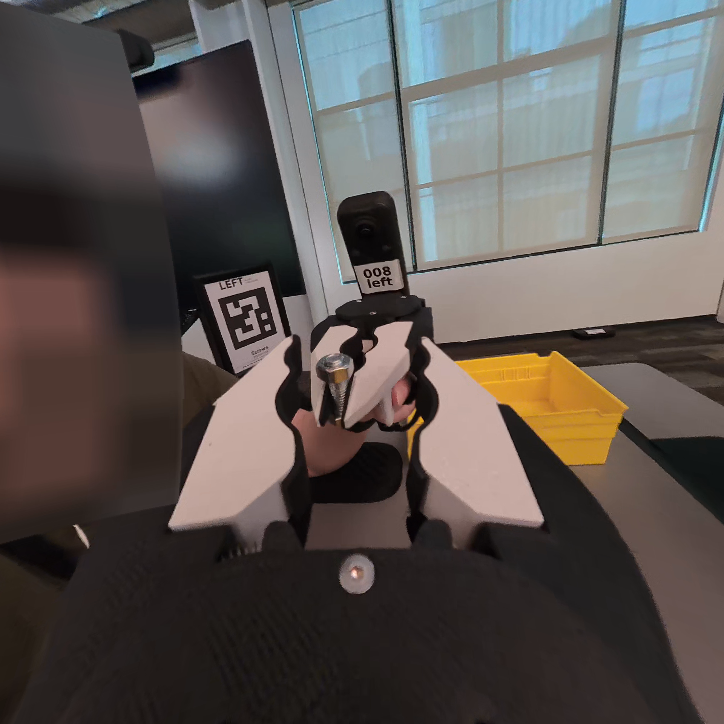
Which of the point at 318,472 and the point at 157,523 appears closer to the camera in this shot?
the point at 157,523

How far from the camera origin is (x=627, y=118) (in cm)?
226.1

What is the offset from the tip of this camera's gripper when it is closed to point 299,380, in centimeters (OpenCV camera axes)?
(-46.3, 15.0, 212.4)

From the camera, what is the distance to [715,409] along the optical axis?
0.514 meters

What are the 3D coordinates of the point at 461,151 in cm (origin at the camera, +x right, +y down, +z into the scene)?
(80.8, -171.0, 247.1)

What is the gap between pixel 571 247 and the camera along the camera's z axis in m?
2.617

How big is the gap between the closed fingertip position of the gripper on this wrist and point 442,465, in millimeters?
91

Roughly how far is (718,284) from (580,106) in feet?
6.014

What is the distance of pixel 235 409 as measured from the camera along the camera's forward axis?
0.295 ft

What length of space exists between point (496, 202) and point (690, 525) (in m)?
2.810

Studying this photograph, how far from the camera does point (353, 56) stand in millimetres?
2324

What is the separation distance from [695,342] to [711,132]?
1.535 metres

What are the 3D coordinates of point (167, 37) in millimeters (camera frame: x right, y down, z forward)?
(-1497, -2494, 2335)

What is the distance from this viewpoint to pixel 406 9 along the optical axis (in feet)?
7.172

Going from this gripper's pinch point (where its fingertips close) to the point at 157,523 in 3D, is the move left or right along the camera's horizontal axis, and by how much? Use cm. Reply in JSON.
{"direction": "left", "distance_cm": 4.0}

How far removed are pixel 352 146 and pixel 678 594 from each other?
3.064m

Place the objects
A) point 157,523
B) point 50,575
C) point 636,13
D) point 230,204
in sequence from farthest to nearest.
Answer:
point 636,13
point 230,204
point 50,575
point 157,523

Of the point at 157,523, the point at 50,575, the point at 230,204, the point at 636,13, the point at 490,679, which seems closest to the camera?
the point at 490,679

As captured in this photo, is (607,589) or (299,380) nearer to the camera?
(607,589)

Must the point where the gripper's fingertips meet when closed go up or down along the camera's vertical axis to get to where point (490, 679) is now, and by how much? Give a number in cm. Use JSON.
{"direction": "down", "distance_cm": 5.5}

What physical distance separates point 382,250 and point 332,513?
375 millimetres

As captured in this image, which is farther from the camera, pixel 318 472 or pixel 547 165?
pixel 547 165

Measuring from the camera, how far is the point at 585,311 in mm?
2718

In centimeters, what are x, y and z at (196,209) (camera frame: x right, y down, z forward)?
(-76.4, -70.2, 140.1)

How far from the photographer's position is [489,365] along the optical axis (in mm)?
611

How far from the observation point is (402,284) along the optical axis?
270 millimetres

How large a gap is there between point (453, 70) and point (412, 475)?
10.510 feet
